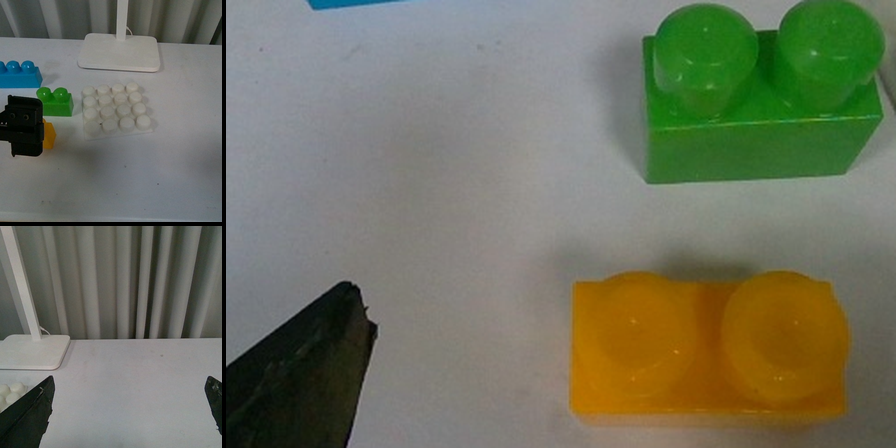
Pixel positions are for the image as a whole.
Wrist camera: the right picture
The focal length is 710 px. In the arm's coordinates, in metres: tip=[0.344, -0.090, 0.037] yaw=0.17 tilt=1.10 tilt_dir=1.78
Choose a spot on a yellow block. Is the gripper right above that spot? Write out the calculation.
Yellow block: pixel (711, 347)
Spot straight below the gripper: (647, 424)
Offset right in the image ≈ 0.015 m
Offset up in the image ≈ 0.014 m
Image right, in the arm's axes = (cos(yaw), sin(yaw)) = (cos(0.17), sin(0.17)) = (0.986, 0.169)
Image up, in the arm's axes = (-sin(yaw), cos(yaw)) = (-0.169, 0.986)
Move = offset right × image right + offset up × image up = 0.015 × (0.986, 0.169) + 0.014 × (-0.169, 0.986) = (0.012, 0.016) m
New position = tip + move = (0.344, -0.090) + (0.012, 0.016) = (0.356, -0.074) m
Length of the move = √(0.012² + 0.016²) = 0.02000 m
Lined up (within 0.02 m)? 0.02000 ≥ 0.02, so no
